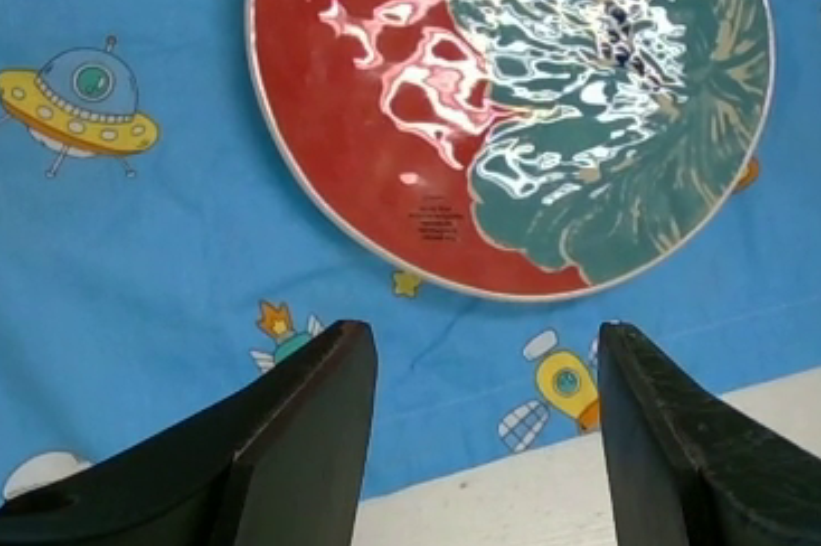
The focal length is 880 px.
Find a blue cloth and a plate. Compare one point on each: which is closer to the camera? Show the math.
Blue cloth: at (83, 307), depth ≈ 31.5 cm
Plate: at (511, 16), depth ≈ 35.4 cm
Compare the depths: 31.5 < 35.4
Closer to the camera: blue cloth
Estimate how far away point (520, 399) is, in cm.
35.9
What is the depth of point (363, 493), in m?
0.34
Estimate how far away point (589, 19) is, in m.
0.36
